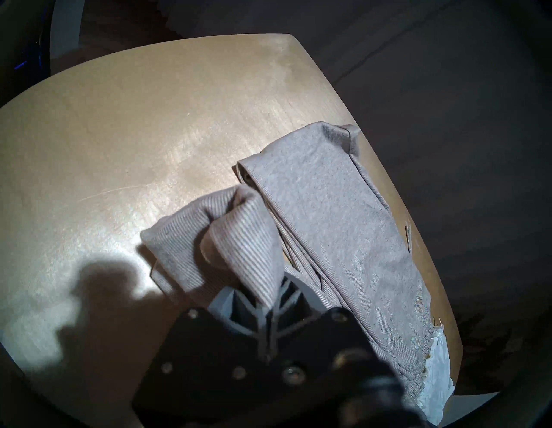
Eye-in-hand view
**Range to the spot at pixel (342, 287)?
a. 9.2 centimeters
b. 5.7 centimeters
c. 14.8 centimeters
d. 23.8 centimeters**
d

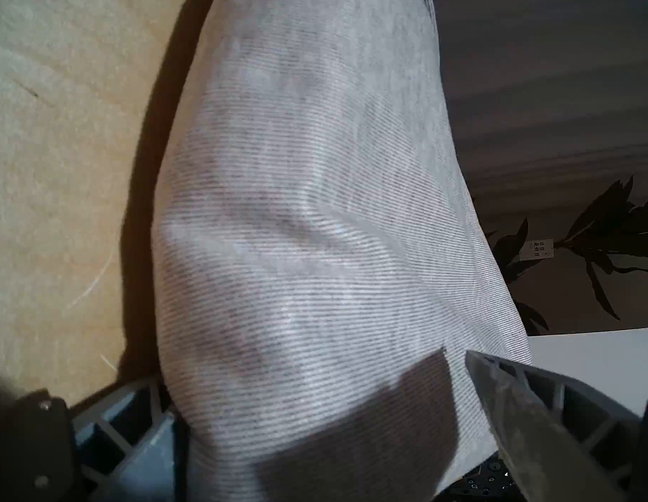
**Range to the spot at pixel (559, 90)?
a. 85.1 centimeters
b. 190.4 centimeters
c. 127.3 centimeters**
a

